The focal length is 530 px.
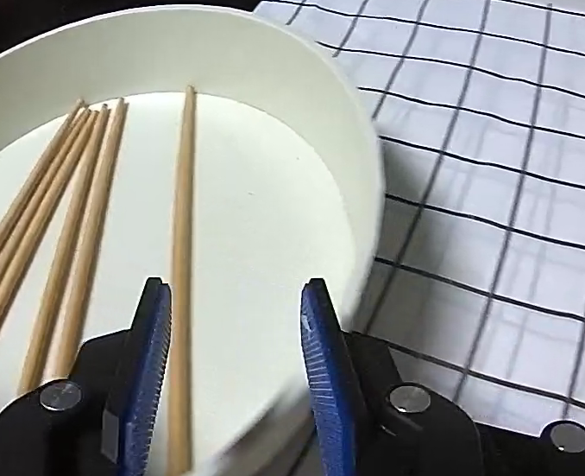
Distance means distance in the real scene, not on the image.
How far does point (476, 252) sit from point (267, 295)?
0.102 metres

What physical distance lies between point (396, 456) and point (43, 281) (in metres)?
0.216

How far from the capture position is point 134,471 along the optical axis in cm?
7.5

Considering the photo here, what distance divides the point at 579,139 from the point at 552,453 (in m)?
0.252

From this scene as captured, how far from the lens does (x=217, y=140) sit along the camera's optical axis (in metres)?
0.280

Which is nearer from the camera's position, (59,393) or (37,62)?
(59,393)

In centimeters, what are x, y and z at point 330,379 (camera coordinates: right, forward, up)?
(0.7, 8.8, -2.4)

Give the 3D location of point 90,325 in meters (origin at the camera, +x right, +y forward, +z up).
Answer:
(-0.088, 0.222, -0.040)

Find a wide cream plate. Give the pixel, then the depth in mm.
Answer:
(317, 71), 225 mm

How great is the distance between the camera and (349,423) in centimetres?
7.9

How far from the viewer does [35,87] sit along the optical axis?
30.0cm

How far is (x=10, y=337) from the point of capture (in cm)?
22.3

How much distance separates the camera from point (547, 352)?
0.677 feet

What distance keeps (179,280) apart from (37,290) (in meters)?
0.077

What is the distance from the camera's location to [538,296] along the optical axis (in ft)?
0.731

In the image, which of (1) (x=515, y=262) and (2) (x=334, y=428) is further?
(1) (x=515, y=262)

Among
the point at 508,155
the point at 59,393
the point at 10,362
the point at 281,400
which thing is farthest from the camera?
the point at 508,155

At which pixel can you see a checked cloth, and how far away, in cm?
[577,139], 27.2 cm

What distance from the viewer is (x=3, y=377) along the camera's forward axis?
210 millimetres
